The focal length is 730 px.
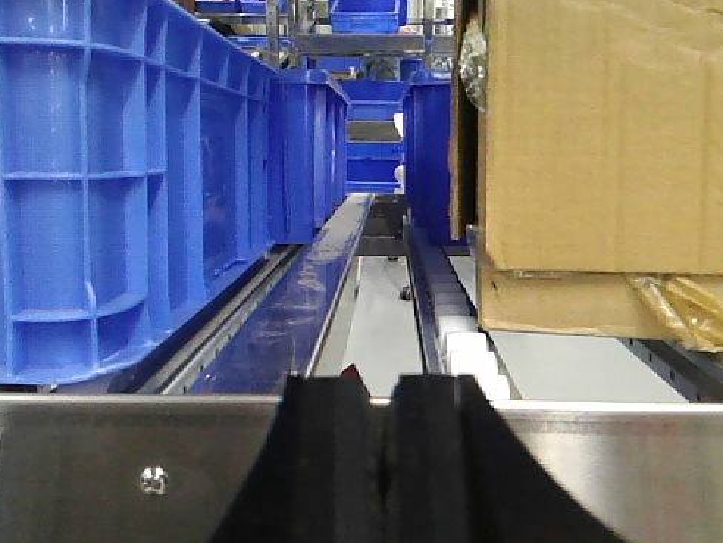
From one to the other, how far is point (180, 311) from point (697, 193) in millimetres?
268

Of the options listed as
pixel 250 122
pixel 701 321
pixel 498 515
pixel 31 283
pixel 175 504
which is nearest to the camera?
pixel 498 515

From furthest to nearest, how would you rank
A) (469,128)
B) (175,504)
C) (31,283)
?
(469,128) → (31,283) → (175,504)

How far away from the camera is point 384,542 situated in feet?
0.265

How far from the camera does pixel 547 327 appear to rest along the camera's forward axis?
396 millimetres

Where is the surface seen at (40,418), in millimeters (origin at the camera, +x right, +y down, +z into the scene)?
(-94, 43, 220)

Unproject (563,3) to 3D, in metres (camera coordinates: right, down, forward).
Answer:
(0.101, -0.134, 0.358)

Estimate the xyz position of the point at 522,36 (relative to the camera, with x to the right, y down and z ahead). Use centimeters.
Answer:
(8.2, -11.9, 36.3)

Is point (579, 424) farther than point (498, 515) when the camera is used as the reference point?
Yes

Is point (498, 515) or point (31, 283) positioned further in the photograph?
point (31, 283)

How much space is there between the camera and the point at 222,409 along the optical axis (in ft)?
0.702

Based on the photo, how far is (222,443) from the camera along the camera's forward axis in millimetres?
214

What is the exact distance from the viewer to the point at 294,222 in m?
0.719

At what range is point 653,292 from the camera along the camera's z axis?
374 millimetres

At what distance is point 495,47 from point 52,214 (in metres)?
0.224

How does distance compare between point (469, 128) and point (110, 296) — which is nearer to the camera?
point (110, 296)

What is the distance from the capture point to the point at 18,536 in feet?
0.725

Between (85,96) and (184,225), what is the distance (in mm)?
119

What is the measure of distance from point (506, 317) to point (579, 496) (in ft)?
0.528

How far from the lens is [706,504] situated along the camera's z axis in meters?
0.207

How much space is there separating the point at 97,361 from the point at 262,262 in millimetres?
360

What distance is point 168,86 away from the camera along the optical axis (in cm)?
34.8
